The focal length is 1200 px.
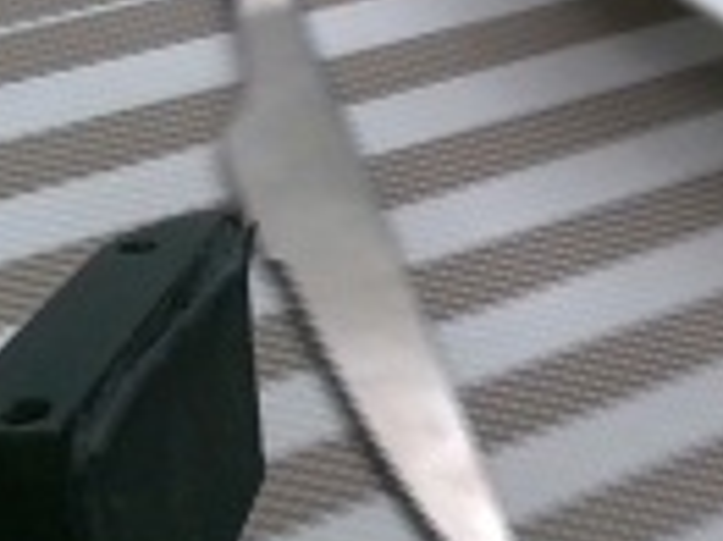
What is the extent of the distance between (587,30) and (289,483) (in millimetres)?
105

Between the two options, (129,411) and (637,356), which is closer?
(129,411)

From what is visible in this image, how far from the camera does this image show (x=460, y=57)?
0.714ft

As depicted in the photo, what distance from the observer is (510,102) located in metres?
0.212

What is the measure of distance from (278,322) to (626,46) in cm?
8.7

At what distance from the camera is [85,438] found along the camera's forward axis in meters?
0.075

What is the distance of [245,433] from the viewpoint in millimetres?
105

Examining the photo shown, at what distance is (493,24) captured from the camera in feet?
0.731

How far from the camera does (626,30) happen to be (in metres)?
0.223

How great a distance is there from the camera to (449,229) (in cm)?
19.7

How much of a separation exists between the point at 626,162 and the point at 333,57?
0.180 ft

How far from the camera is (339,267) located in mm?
191

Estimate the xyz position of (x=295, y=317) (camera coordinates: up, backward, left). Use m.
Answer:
(-0.007, -0.187, 0.009)

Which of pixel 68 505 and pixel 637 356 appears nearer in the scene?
pixel 68 505

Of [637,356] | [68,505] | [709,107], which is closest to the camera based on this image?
[68,505]

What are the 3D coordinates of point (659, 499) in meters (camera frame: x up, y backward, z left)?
(-0.034, -0.172, -0.044)

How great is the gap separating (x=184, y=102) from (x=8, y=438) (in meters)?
0.140
